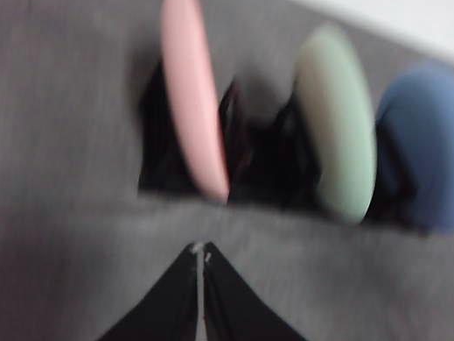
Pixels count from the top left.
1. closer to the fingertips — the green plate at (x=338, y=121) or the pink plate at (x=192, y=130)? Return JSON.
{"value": "pink plate"}
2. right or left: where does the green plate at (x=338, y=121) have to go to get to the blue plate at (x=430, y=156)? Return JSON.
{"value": "right"}
